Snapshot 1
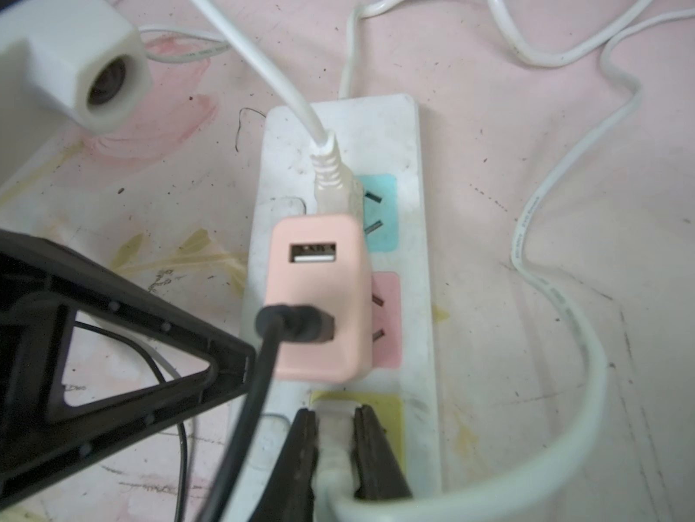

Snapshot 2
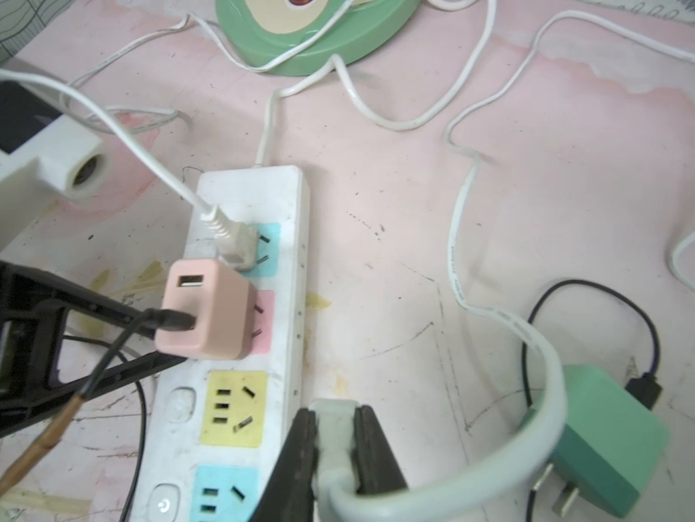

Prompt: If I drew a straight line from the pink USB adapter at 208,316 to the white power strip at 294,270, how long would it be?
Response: The real-world distance between the pink USB adapter at 208,316 and the white power strip at 294,270 is approximately 6.3 centimeters.

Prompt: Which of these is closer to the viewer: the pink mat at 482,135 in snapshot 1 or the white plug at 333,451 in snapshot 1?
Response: When the pink mat at 482,135 in snapshot 1 and the white plug at 333,451 in snapshot 1 are compared by distance to the camera, the closer is the white plug.

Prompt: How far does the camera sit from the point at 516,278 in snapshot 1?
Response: The point at 516,278 in snapshot 1 lies at roughly 14.2 centimeters from the camera.

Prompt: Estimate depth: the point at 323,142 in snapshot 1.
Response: Seen from the camera, the point at 323,142 in snapshot 1 lies at a depth of 9.1 centimeters.

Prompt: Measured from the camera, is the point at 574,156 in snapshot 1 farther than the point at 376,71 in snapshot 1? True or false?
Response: False

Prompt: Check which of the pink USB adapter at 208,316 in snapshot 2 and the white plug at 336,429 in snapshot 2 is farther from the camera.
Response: Between the white plug at 336,429 in snapshot 2 and the pink USB adapter at 208,316 in snapshot 2, the one that lies farther from the camera is the pink USB adapter.

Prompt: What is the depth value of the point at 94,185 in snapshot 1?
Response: The camera is separated from the point at 94,185 in snapshot 1 by 18.6 centimeters.

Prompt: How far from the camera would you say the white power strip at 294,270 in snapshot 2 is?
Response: The white power strip at 294,270 in snapshot 2 appears at a camera distance of 17.9 centimeters.

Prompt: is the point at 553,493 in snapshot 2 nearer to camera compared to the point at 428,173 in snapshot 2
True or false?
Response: True

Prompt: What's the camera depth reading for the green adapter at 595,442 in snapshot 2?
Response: The depth of the green adapter at 595,442 in snapshot 2 is 13.9 centimeters.

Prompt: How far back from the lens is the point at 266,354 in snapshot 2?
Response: Relative to the camera, the point at 266,354 in snapshot 2 sits at a depth of 16.2 centimeters.

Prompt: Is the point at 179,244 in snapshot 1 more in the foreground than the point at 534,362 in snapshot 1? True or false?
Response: False

